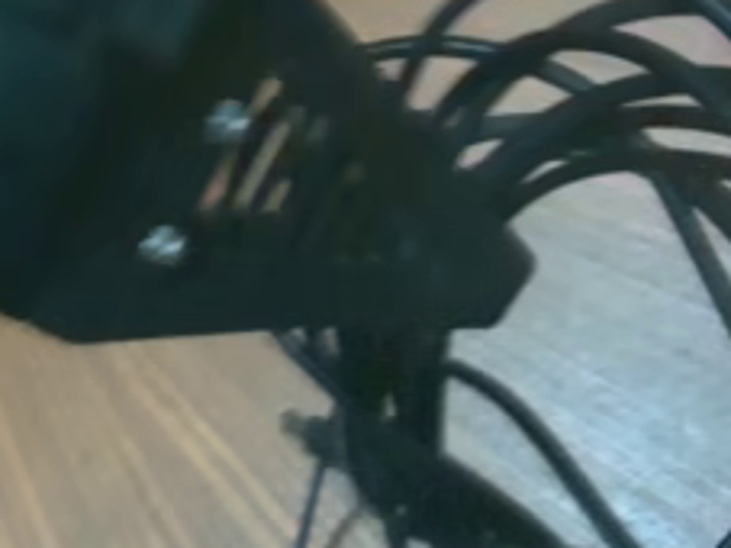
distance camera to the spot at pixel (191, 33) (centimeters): 12.2
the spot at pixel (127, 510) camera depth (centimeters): 37.3
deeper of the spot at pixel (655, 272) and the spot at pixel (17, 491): spot at pixel (17, 491)
